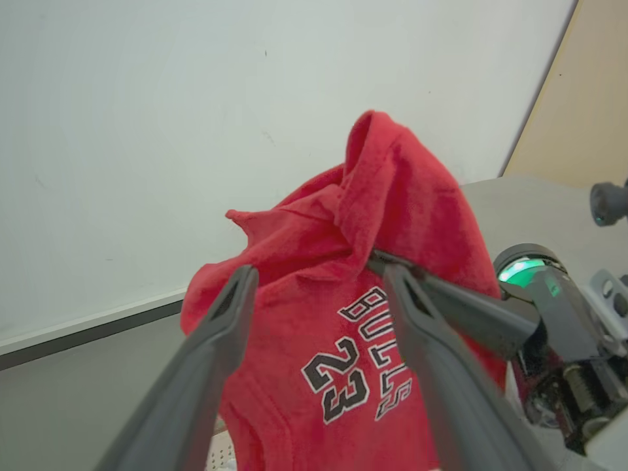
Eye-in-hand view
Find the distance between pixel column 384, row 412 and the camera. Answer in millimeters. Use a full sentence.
The distance from the camera to pixel column 384, row 412 is 149 mm.

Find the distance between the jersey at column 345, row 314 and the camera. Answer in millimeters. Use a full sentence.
The distance from the camera to the jersey at column 345, row 314 is 146 mm.

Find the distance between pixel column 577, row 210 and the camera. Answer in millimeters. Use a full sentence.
The distance from the camera to pixel column 577, row 210 is 846 mm.

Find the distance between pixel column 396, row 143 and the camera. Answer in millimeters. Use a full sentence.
The distance from the camera to pixel column 396, row 143 is 131 mm.

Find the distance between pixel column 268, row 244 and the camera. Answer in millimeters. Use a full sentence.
The distance from the camera to pixel column 268, row 244 is 141 mm.

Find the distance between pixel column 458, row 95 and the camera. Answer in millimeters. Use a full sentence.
The distance from the camera to pixel column 458, row 95 is 1136 mm.

